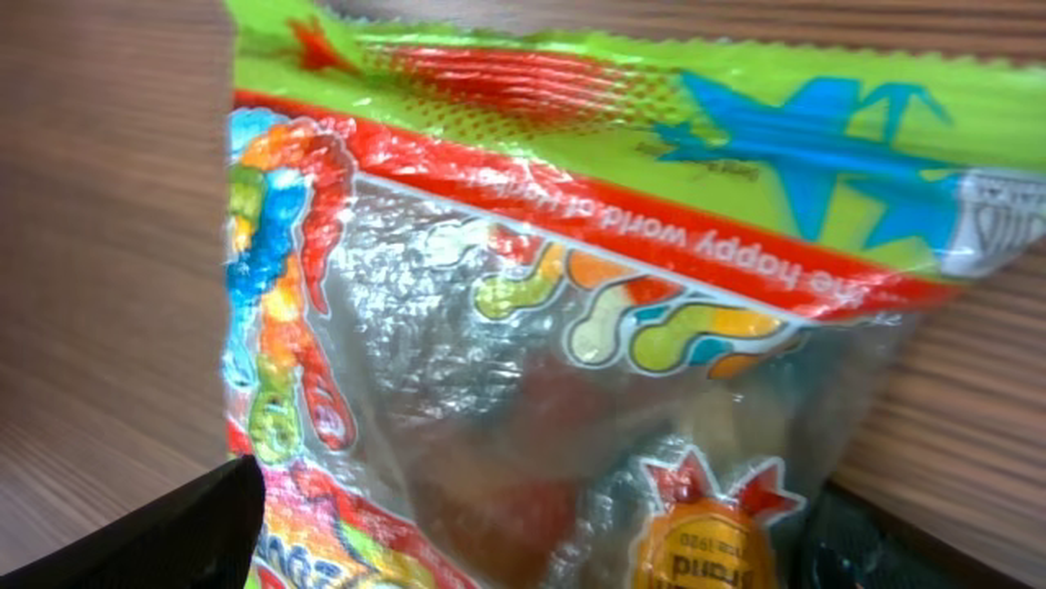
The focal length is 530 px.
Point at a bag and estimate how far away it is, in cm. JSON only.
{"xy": [600, 244], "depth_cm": 8.4}
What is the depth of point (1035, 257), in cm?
7.8
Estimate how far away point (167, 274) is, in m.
0.166
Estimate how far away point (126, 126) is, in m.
0.162
